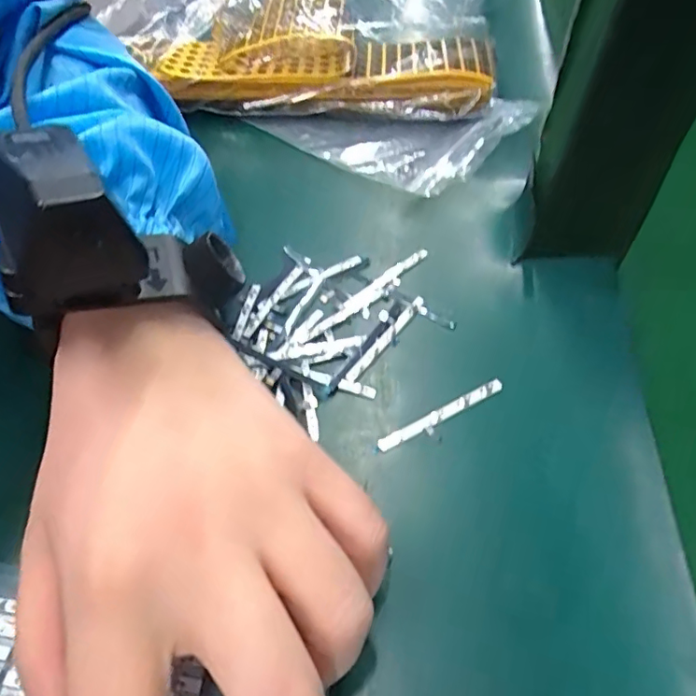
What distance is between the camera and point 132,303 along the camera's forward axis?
175 millimetres

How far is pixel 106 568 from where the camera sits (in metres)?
0.132

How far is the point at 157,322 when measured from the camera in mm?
177

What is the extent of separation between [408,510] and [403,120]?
261 millimetres

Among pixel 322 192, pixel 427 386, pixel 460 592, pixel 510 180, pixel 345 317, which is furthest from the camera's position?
pixel 322 192

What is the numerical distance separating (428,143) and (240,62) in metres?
0.143

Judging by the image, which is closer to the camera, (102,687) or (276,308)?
(102,687)

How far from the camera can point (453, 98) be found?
1.149 ft

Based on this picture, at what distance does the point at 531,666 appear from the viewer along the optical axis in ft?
0.550

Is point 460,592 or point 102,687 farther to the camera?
point 460,592

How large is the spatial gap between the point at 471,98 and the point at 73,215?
0.949 ft

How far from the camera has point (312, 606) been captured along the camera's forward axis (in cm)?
13.4

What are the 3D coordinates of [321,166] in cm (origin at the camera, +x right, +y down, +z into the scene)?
(-1.7, -11.4, 34.3)

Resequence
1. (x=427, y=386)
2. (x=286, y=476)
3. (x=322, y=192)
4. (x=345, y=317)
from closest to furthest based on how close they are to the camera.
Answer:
(x=286, y=476) → (x=427, y=386) → (x=345, y=317) → (x=322, y=192)

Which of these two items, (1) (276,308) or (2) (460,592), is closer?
(2) (460,592)

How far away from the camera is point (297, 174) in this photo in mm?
366

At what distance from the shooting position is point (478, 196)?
319 millimetres

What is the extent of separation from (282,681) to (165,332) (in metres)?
0.108

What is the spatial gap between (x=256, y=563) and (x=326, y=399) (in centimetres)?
9.9

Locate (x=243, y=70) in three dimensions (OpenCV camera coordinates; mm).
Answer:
(-72, -189, 373)

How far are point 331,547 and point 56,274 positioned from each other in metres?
0.104

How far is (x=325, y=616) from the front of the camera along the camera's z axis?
0.440ft

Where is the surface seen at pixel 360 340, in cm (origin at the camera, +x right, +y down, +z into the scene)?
(0.5, -0.3, 24.6)
